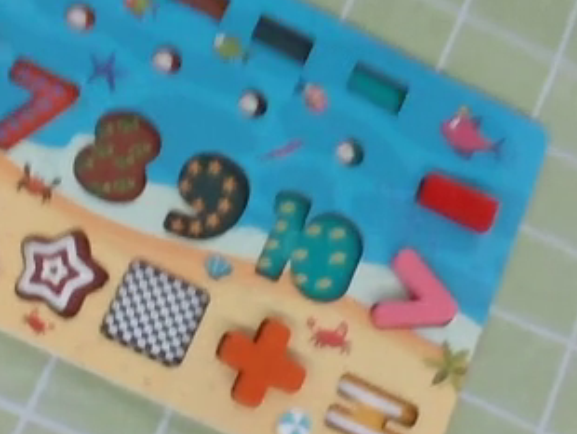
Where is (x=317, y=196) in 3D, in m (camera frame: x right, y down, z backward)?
(0.012, -0.009, -0.478)

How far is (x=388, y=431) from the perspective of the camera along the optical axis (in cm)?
45.9

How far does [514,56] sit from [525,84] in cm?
1.4

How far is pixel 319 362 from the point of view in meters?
0.46

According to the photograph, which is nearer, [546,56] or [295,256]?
[295,256]

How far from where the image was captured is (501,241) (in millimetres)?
500

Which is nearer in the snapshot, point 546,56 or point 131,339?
point 131,339

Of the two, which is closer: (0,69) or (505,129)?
(0,69)

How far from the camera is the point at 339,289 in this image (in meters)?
0.47

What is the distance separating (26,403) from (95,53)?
0.15 meters

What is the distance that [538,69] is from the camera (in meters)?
0.54

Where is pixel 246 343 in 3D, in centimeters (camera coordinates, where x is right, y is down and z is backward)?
(-1.7, 5.0, -44.5)

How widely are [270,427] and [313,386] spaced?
2.5 centimetres

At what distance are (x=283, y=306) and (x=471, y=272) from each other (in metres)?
0.09

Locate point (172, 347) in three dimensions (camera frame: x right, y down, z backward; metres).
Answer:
(-0.046, 0.052, -0.441)

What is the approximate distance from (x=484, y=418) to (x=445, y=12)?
0.619ft

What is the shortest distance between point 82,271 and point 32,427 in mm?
63

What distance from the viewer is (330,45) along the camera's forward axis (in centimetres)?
50.1

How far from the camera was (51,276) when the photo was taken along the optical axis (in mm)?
432

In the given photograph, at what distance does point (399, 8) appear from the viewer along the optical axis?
526 millimetres

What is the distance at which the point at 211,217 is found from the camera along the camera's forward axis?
460 millimetres
